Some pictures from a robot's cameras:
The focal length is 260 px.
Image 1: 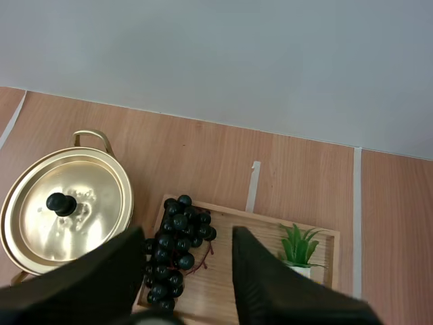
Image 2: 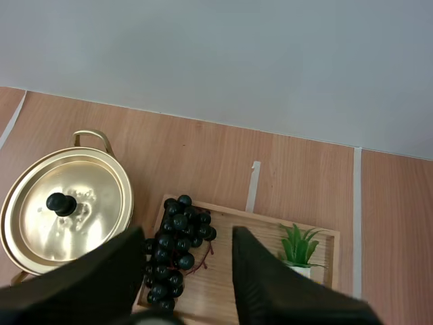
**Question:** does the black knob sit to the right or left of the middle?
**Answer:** left

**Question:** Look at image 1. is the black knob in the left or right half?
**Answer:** left

